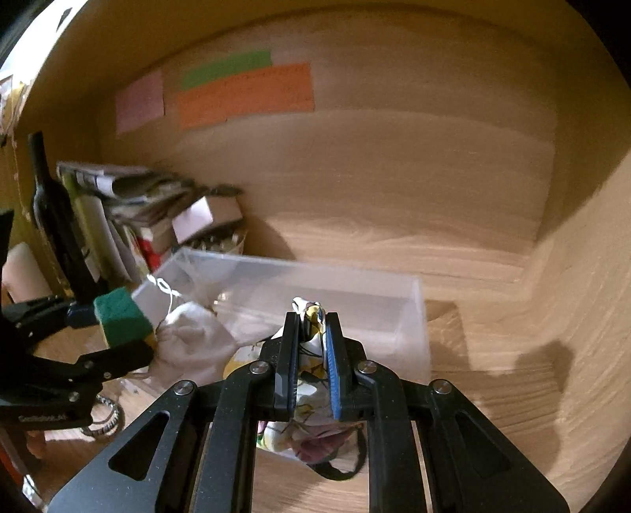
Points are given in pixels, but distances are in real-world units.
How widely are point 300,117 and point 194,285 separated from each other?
236mm

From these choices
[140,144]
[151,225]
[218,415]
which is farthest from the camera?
[140,144]

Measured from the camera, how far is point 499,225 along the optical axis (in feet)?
0.796

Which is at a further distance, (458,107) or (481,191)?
(481,191)

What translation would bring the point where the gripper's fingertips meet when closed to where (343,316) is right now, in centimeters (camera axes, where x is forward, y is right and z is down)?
(11.3, 3.2, 1.8)

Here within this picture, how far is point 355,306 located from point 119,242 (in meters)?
0.332

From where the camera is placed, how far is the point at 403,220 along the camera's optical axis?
0.934ft

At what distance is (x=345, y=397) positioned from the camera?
0.066 m

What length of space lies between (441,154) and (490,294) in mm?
197

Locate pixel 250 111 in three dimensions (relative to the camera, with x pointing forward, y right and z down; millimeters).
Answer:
(257, -75, -188)

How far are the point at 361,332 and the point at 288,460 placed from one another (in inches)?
5.76

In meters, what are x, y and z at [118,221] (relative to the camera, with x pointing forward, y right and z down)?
(0.254, -0.263, -0.056)

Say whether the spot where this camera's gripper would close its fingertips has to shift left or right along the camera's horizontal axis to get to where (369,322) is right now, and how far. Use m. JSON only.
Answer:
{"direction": "right", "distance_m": 0.059}

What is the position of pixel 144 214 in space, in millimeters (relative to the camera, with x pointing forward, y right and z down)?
(252, -209, -60)

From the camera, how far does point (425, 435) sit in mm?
56

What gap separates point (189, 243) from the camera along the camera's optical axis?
298mm

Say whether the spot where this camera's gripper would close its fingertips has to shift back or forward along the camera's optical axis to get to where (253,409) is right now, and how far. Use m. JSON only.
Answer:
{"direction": "back", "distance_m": 0.067}

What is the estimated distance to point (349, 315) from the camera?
0.785ft

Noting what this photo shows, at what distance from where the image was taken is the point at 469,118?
19.1 cm

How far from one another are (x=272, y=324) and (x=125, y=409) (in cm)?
19.4

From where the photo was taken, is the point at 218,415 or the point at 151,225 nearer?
the point at 218,415

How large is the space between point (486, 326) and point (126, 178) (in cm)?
49.0

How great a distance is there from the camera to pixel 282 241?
0.349 metres

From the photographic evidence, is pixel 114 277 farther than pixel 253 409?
Yes

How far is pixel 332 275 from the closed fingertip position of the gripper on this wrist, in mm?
93

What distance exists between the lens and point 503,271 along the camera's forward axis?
0.270 m

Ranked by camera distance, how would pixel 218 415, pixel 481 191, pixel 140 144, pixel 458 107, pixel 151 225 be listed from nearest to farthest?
pixel 218 415, pixel 458 107, pixel 481 191, pixel 151 225, pixel 140 144
